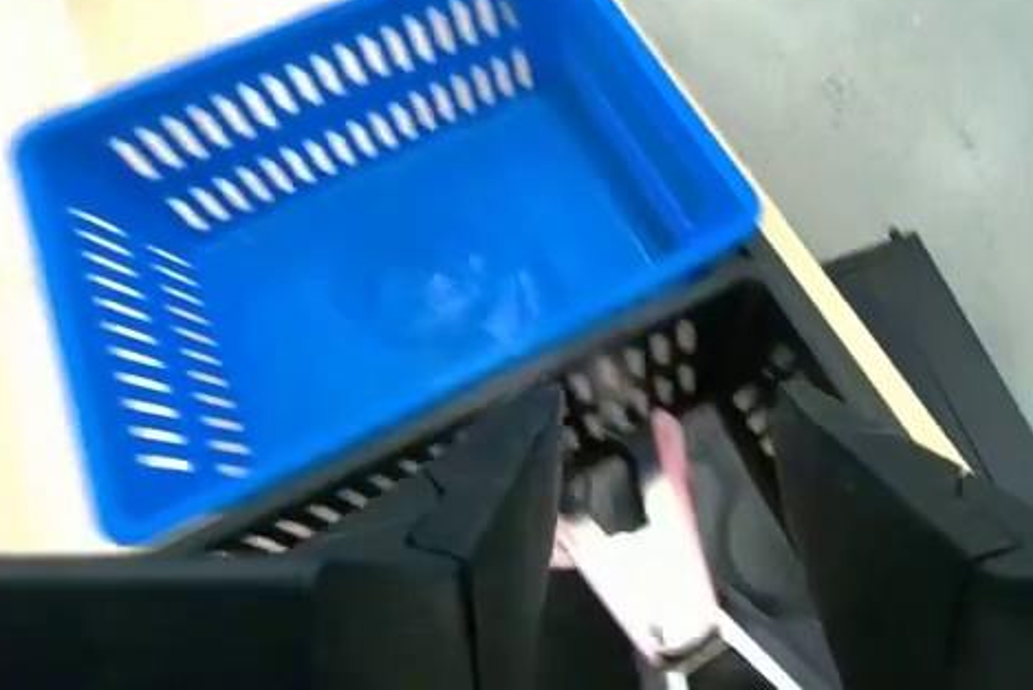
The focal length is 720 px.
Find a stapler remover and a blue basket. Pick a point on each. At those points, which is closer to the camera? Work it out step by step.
Stapler remover: at (648, 556), depth: about 17.8 cm
Blue basket: at (349, 228), depth: about 22.4 cm
Compare the depths: 17.8 < 22.4
Closer: stapler remover
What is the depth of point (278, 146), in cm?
20.9
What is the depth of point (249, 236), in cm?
22.2
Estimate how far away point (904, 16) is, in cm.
128.4
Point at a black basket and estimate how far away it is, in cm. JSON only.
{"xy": [666, 358], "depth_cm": 17.1}
